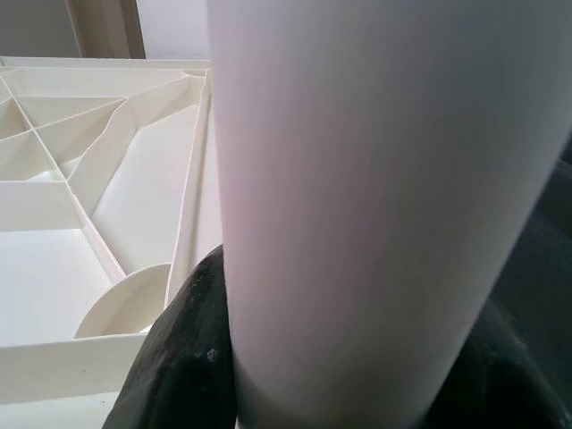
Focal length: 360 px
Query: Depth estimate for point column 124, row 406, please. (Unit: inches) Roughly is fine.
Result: 2 inches.
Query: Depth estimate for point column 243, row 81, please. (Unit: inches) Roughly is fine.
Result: 2 inches.
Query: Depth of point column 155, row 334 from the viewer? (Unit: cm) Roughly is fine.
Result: 6 centimeters.
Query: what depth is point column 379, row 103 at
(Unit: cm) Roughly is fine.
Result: 4 centimeters.
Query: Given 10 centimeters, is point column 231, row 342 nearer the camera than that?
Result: Yes.
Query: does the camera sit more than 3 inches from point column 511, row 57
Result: No.
